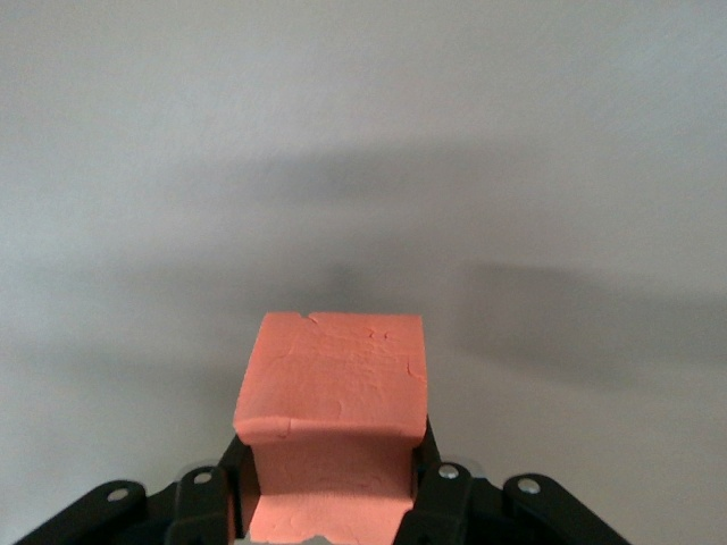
| pixel <361, 454> depth (from camera) | 5 inches |
| farther from lens, the orange block or pixel <67, 39> | pixel <67, 39> |
| pixel <242, 296> distance to camera | 14 inches |
